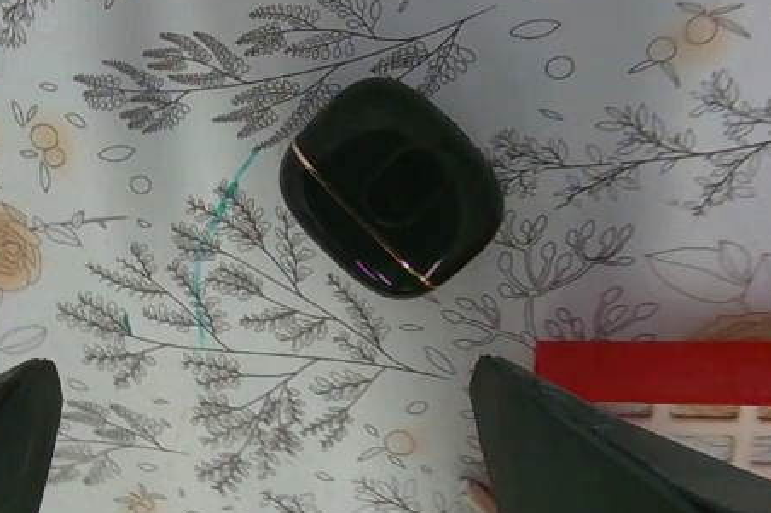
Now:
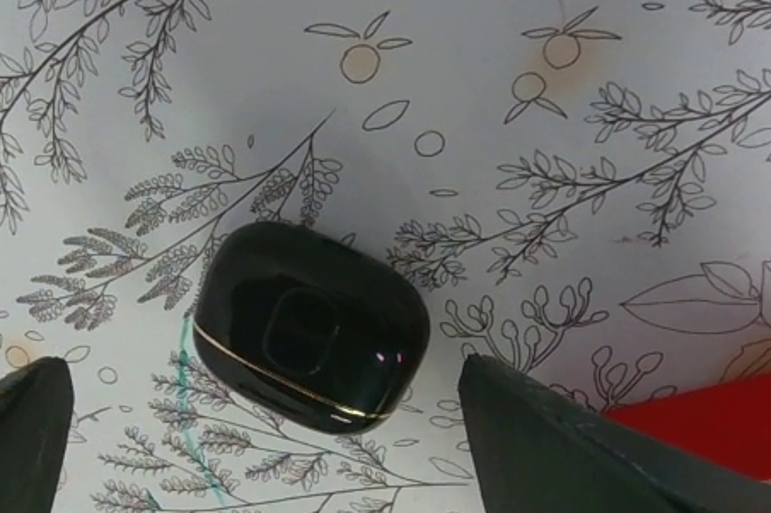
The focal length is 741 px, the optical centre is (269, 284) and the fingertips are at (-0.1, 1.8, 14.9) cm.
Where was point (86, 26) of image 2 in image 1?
out of view
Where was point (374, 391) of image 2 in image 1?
[438, 261]
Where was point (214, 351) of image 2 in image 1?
[308, 179]
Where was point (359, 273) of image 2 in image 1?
[467, 156]
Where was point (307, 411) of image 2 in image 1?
[367, 259]
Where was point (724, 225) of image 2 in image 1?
[750, 215]
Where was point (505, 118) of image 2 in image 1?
[631, 69]
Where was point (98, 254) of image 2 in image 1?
[192, 60]
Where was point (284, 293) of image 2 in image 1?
[403, 148]
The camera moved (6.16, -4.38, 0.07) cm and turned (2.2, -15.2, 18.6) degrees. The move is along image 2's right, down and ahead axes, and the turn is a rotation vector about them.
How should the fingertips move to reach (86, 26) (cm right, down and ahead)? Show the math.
Match in image 1: out of view, so can't triangulate
Estimated depth ≈ 17.5 cm
Right of the camera = (x - centre x) · depth / focal length = (86 - 269) · 17.5 / 741 = -4.3 cm
Down from the camera = (y - centre y) · depth / focal length = (26 - 284) · 17.5 / 741 = -6.1 cm
Offset = (right, down, depth) - fingertips = (-4.3, -6.1, 17.5) - (-0.1, 1.8, 14.9) = (-4.2, -7.9, 2.6) cm
Is that point where the fingertips would close? no
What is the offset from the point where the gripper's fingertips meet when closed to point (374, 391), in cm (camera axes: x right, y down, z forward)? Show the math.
Match in image 1: (438, 261)
Lens distortion: small
With the camera's turn undone = (438, 261) rotated by (-2.2, 15.2, -18.6) degrees = (646, 196)
Parallax in x = 646 - 374 = 272 px
Pixels from centre = 646 - 269 = 377 px
Depth = (focal length · move right - pixels from centre · move ahead) / parallax = (741 · 6.16 - 377 · 0.07) / 272 = (4564.56 - 26.39) / 272 = 4538.17 / 272 = 16.7 cm
Right of the camera = (x - centre x) · depth / focal length = (374 - 269) · 16.7 / 741 = 2.4 cm
Down from the camera = (y - centre y) · depth / focal length = (391 - 284) · 16.7 / 741 = 2.4 cm
Offset = (right, down, depth) - fingertips = (2.4, 2.4, 16.7) - (-0.1, 1.8, 14.9) = (2.5, 0.6, 1.8) cm
Is that point where the fingertips would close? maybe
